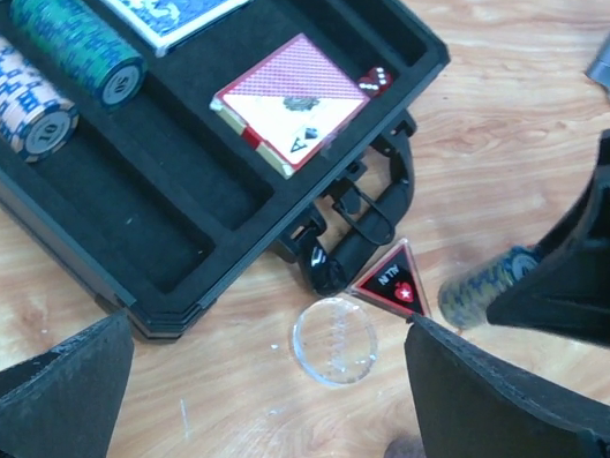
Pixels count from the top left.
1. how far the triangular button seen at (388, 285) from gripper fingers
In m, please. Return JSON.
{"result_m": 0.221}
